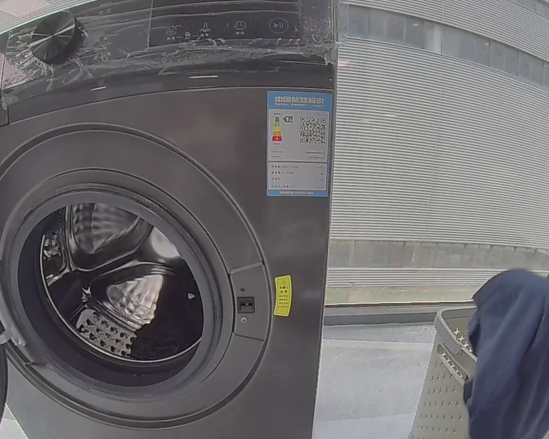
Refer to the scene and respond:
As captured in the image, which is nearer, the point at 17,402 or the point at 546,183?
the point at 17,402

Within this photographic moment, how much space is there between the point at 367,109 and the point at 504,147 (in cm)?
62.8

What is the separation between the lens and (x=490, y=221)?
121.9 cm

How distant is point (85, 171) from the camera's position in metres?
0.342

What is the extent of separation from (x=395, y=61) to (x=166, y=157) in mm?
1035

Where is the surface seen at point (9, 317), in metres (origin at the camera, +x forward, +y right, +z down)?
(0.376, -0.410, 0.121)

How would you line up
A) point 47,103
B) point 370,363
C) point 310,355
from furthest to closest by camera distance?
point 370,363
point 310,355
point 47,103

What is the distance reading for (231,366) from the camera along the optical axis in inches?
15.70

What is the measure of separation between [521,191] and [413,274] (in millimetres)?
642

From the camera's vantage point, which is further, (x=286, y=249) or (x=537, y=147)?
(x=537, y=147)

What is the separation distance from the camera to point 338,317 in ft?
3.883

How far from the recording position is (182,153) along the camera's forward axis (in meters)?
0.336

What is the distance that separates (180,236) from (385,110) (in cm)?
98.9

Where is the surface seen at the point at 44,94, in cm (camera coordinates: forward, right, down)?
(30.8, -25.4, -15.7)

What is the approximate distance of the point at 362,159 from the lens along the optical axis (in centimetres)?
113.2

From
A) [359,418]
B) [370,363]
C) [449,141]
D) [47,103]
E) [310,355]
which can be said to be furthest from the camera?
[449,141]

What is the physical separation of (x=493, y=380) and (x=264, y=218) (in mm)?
377

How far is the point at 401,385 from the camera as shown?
0.814m

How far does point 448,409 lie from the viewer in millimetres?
476

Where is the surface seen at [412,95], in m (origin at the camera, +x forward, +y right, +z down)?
(1.092, 0.487, -0.474)

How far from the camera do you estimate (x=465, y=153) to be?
1146 millimetres

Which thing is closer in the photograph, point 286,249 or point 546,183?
point 286,249

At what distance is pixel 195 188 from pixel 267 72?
14.4cm
